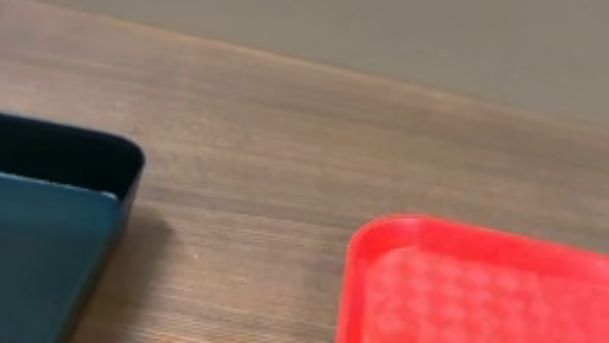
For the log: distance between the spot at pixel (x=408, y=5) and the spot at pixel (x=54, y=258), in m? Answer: It comes to 0.36 m.
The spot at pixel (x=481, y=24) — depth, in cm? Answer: That's 59 cm.
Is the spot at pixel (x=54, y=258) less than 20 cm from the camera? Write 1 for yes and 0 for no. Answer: 0
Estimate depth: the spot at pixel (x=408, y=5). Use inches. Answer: The depth is 23 in.
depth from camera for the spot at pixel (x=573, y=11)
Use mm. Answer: Looks like 572 mm.
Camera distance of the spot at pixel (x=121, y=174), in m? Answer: About 0.38 m from the camera.
